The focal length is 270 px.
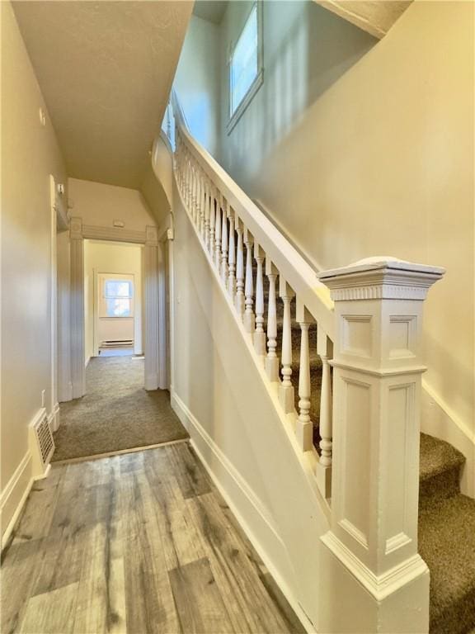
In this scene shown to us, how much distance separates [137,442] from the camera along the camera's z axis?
2.19 metres

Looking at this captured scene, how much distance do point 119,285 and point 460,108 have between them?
7.85 metres

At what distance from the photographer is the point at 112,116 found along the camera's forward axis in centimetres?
216

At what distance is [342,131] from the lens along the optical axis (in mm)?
1852

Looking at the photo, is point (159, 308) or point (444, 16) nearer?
point (444, 16)

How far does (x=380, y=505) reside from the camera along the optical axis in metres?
0.70

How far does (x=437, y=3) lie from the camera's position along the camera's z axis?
1325mm

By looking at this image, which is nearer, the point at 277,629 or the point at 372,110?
the point at 277,629

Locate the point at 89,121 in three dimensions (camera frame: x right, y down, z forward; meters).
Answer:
(-1.20, -1.58, 2.22)

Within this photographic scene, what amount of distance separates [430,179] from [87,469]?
2.66m

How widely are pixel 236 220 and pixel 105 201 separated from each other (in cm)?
253

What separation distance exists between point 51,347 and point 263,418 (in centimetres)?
186

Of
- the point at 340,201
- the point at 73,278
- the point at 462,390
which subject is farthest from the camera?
the point at 73,278

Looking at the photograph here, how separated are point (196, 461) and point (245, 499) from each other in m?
0.65

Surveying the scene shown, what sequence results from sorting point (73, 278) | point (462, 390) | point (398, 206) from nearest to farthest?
point (462, 390) < point (398, 206) < point (73, 278)

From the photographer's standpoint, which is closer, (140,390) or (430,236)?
(430,236)

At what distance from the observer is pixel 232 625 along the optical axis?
0.94 m

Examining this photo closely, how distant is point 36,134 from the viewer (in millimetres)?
1859

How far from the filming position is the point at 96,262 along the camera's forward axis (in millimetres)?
6562

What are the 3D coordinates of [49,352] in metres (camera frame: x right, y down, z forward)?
(-1.45, 0.27, 2.10)

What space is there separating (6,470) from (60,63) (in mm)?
2344

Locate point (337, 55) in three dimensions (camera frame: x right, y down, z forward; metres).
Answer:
(0.69, -1.79, 1.88)

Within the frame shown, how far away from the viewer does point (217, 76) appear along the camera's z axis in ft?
12.5
